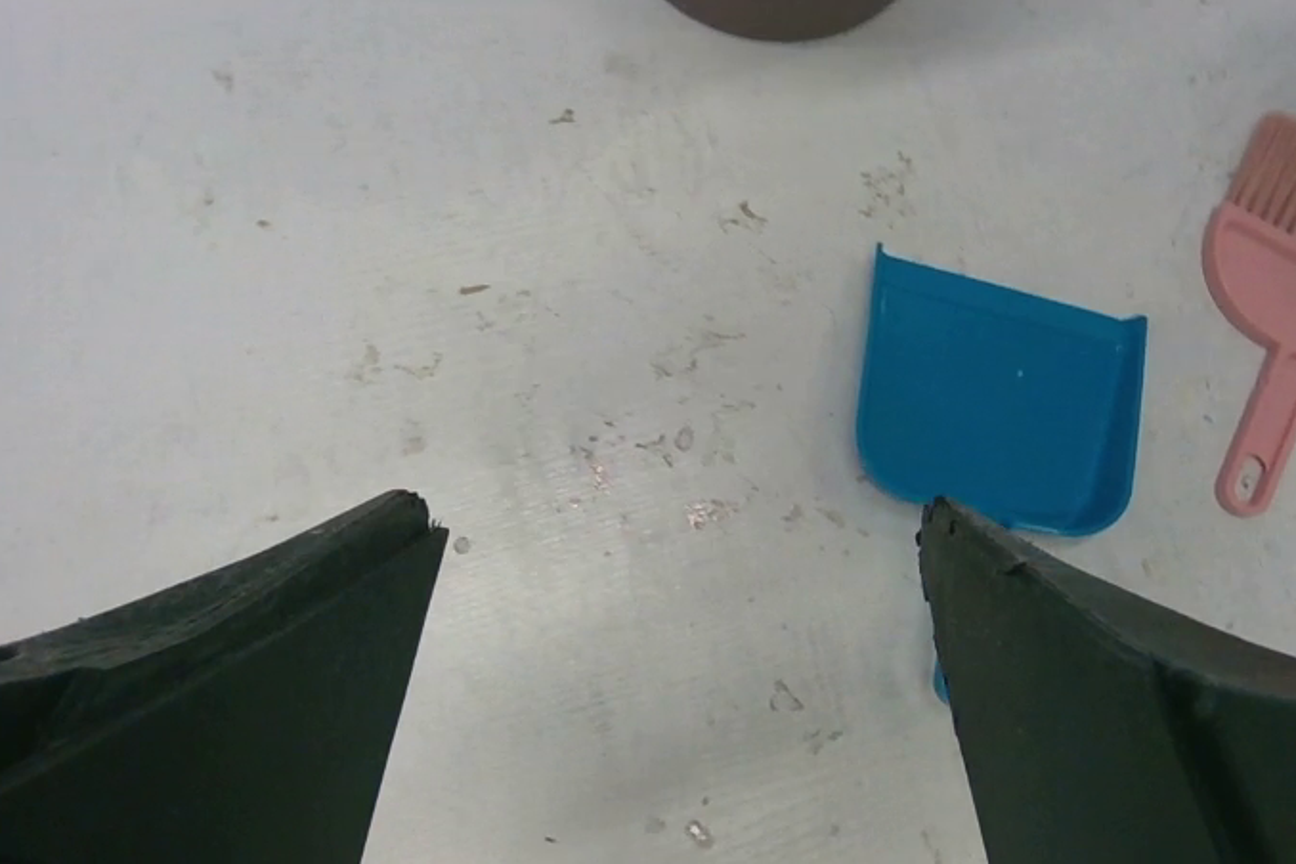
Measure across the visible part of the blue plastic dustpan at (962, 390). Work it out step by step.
Real size ≈ 12.2 cm
Edge pixels: (865, 365), (1136, 437)
Size in the image = √((1136 - 865)² + (437 - 365)²) = 280 px
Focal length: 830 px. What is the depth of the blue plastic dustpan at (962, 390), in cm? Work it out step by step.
Depth = focal length · real size / size in the image = 830 · 12.2 / 280 = 36.2 cm
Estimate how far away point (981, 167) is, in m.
0.39
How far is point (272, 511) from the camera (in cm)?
33.3
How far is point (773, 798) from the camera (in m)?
0.32
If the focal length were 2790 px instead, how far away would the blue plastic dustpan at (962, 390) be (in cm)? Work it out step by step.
Depth = focal length · real size / size in the image = 2790 · 12.2 / 280 = 121.6 cm
